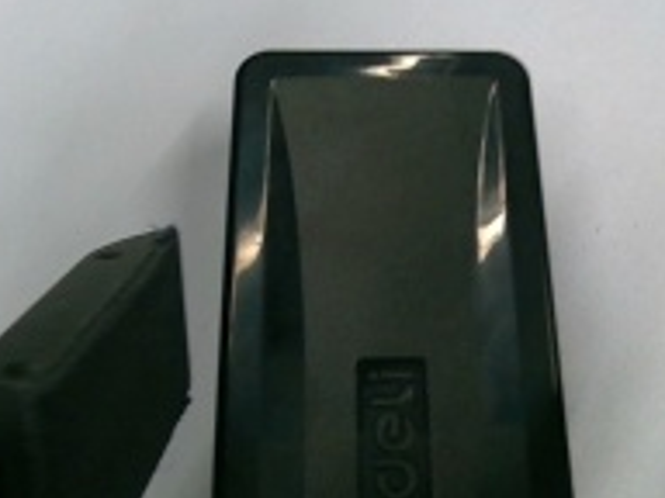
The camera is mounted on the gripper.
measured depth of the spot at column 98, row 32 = 16.3 cm
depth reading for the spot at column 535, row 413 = 10.5 cm
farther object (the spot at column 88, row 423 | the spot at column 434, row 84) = The spot at column 434, row 84
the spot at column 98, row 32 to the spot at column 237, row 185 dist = 6.7 cm
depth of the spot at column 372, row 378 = 10.8 cm
